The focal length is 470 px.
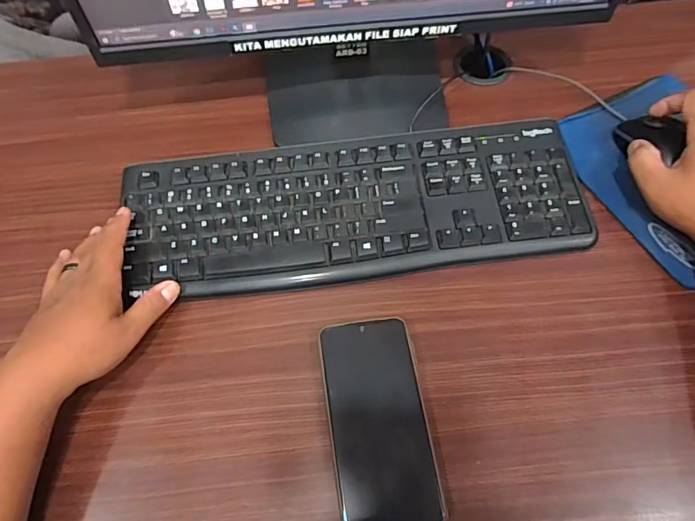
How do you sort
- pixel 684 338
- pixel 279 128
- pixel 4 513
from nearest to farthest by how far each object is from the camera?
1. pixel 4 513
2. pixel 684 338
3. pixel 279 128

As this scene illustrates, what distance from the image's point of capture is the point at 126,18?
1.424ft

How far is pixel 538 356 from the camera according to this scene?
410 millimetres

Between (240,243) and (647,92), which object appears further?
(647,92)

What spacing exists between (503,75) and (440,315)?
315 millimetres

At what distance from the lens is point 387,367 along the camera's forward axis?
1.270 ft

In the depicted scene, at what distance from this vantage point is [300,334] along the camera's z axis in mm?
409

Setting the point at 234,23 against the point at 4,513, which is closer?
the point at 4,513

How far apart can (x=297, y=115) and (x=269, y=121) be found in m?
0.038

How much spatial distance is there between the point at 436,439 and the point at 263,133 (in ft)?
1.188

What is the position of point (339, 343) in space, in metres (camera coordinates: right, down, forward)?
(-0.007, 0.070, 0.396)

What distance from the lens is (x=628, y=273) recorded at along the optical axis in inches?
17.33

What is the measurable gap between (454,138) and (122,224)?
327 mm

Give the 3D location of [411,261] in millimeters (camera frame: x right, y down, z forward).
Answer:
(58, 2, 435)

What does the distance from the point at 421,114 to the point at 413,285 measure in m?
0.199

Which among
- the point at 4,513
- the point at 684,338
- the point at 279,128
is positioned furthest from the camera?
the point at 279,128

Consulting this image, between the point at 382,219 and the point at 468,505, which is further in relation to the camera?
the point at 382,219

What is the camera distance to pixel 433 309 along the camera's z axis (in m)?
0.420

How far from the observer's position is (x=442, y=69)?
1.875 ft

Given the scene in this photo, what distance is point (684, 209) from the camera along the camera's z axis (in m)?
0.425

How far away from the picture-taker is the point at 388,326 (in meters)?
0.405

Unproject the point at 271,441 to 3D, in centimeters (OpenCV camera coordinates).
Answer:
(-6.1, 14.6, 37.2)

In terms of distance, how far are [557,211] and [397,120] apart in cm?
18.6
